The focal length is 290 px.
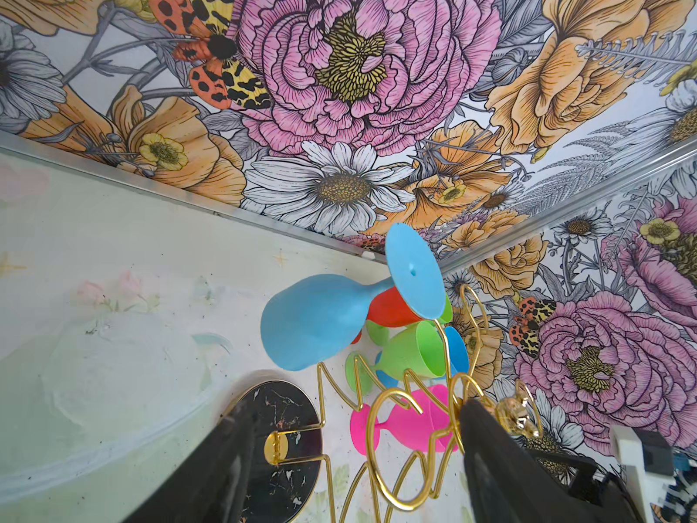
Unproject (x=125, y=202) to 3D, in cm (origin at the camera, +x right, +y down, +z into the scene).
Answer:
(-29.4, -7.4, 39.8)

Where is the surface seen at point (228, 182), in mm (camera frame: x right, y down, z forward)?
(-198, -124, 493)

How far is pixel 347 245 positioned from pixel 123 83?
497 millimetres

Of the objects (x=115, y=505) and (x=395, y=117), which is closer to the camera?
(x=115, y=505)

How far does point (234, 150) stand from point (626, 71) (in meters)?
0.629

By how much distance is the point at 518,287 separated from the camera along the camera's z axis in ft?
2.791

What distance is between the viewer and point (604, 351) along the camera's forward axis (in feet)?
2.285

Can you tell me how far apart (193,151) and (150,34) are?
14.8cm

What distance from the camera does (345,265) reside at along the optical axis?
0.674 metres

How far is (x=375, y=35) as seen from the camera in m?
0.335

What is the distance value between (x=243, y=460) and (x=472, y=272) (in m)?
0.969

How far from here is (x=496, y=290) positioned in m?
0.893

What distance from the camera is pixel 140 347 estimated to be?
34.9 cm

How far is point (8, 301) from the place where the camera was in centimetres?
29.2

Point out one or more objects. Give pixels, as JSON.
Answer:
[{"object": "blue wine glass", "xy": [313, 325]}]

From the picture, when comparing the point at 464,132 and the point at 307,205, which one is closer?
the point at 464,132

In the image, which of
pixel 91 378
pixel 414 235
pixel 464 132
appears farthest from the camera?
pixel 464 132

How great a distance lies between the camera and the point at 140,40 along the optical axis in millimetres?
301
